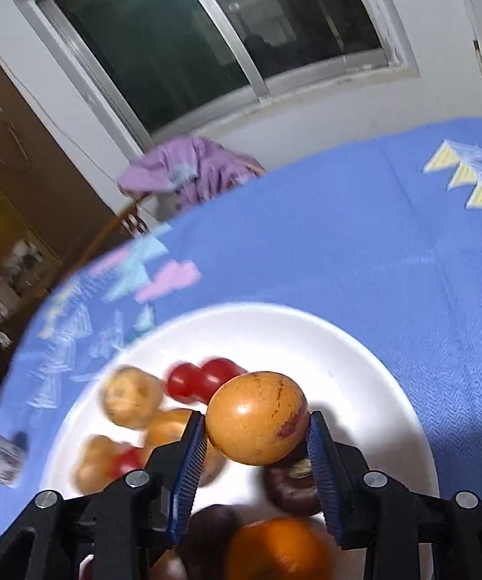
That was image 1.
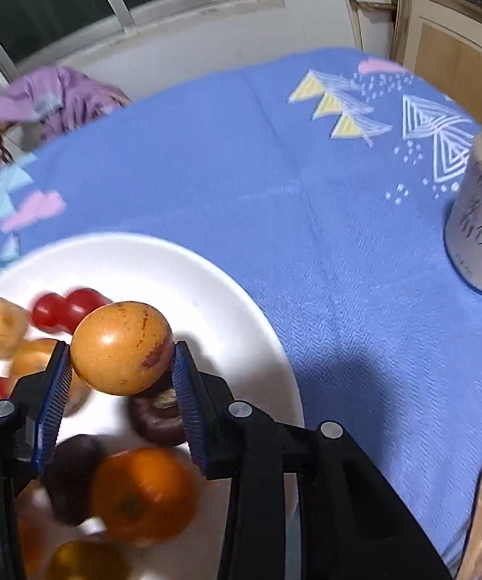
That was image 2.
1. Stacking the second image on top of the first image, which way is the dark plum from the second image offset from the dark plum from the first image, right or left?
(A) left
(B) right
(A) left
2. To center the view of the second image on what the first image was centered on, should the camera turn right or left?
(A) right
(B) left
(B) left
